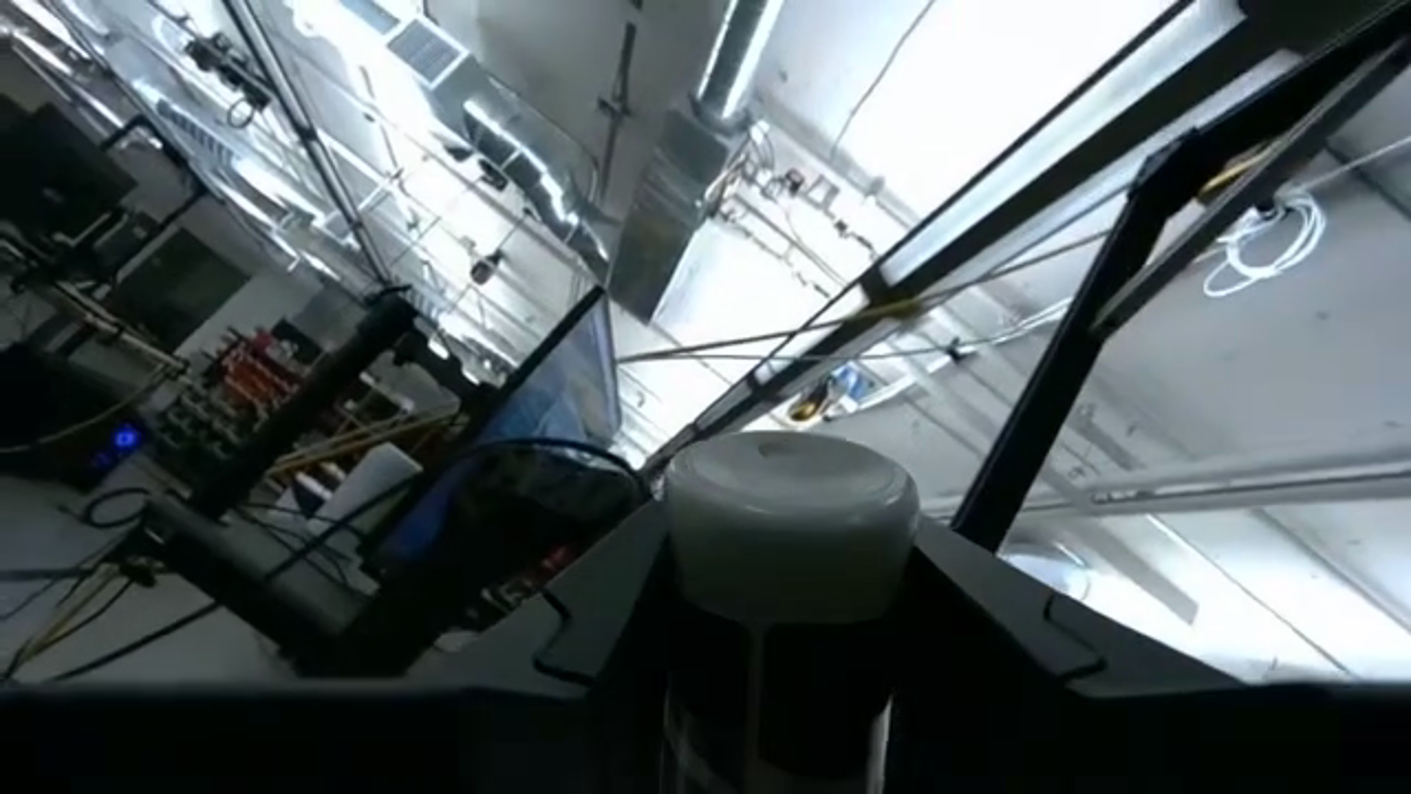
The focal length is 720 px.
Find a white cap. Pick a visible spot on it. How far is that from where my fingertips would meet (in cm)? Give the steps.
Where the fingertips would meet: pixel (778, 528), depth ≈ 11.0 cm
White cap: pixel (790, 506), depth ≈ 8.4 cm
Ahead = object depth - fingertip depth = 8.4 - 11.0 = -2.6 cm
Right of the fingertips ≈ -0.1 cm
Down from the fingertips ≈ -0.7 cm
Total distance = √(ahead² + right² + down²) = √((-2.6)² + (-0.1)² + (-0.7)²) = 2.7 cm
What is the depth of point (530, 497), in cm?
47.6
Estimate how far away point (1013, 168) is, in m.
1.426
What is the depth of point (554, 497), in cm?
47.4
